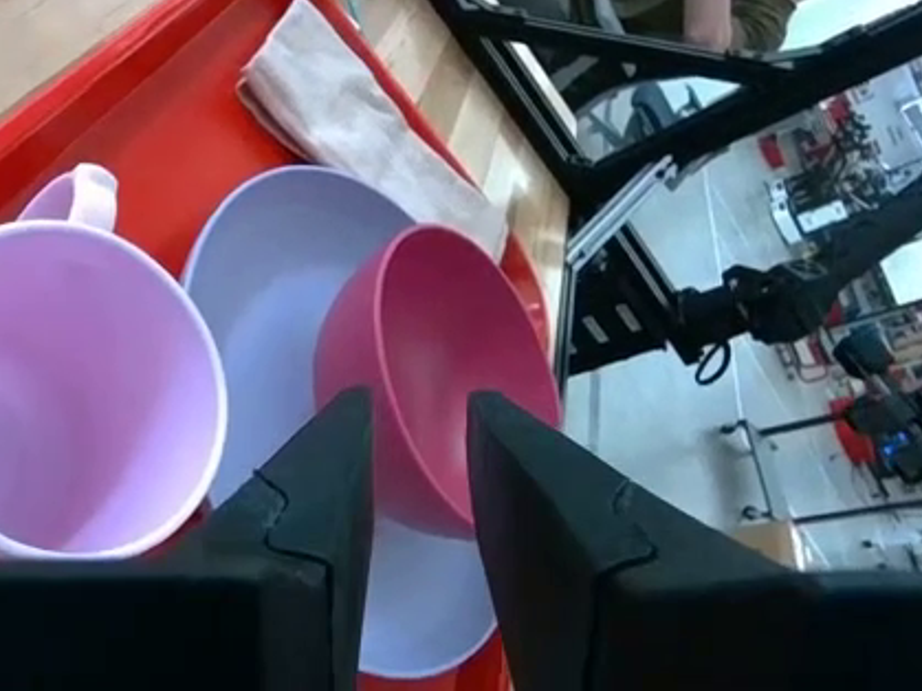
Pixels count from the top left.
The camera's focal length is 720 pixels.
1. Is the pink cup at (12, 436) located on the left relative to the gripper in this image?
Yes.
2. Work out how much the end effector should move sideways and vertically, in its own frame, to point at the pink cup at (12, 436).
Left 0.128 metres and down 0.068 metres.
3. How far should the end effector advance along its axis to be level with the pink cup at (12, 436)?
0.109 metres.
